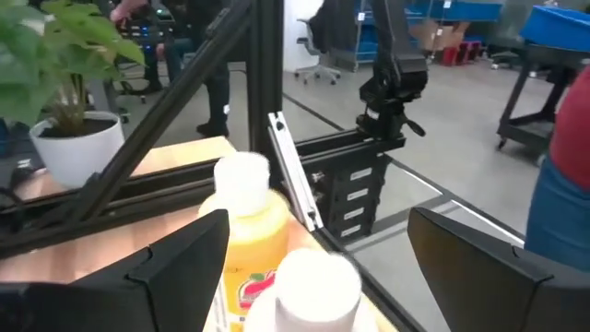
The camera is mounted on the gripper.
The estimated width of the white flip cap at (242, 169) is 3 centimeters.
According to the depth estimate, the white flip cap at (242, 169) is 15 centimeters from the camera.
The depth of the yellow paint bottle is 15 centimeters.
